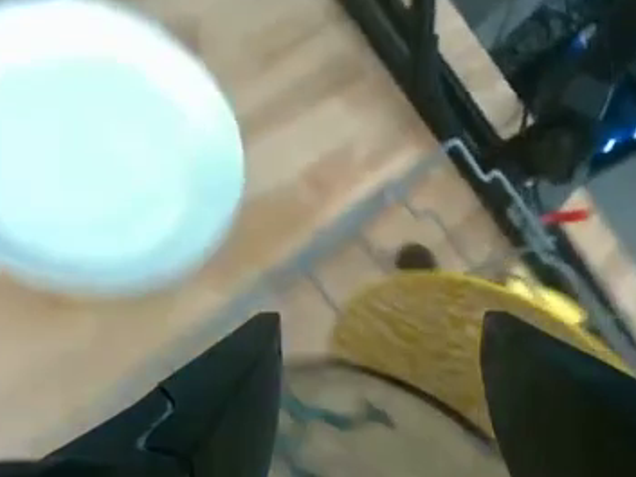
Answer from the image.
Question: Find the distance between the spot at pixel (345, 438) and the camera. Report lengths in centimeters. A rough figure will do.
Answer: 34 centimeters

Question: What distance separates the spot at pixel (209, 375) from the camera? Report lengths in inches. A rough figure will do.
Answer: 3 inches

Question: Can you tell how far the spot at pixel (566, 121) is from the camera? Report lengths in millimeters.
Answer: 547 millimeters

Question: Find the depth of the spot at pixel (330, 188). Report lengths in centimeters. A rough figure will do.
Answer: 55 centimeters

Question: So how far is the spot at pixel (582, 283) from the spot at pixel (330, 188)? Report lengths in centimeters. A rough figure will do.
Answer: 34 centimeters

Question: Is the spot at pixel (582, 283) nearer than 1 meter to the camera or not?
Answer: Yes

